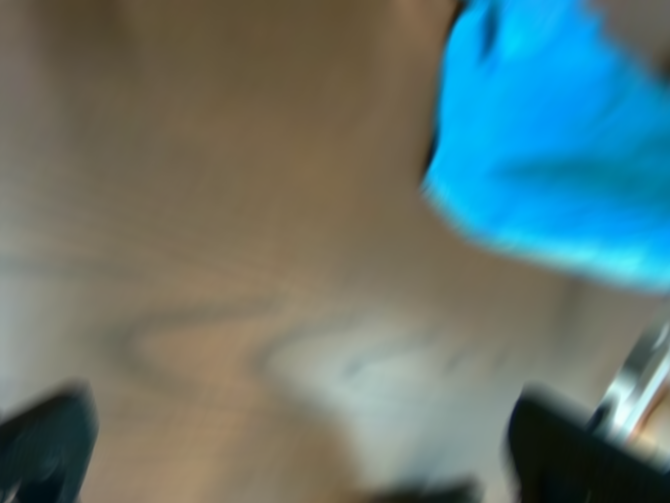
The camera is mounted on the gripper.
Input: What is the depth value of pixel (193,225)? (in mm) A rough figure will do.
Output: 233
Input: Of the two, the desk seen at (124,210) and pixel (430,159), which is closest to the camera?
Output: desk seen at (124,210)
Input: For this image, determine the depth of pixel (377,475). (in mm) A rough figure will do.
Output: 469
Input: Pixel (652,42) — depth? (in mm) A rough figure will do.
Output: 458
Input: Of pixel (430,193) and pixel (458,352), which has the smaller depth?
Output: pixel (430,193)
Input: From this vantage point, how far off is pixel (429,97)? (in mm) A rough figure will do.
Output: 303
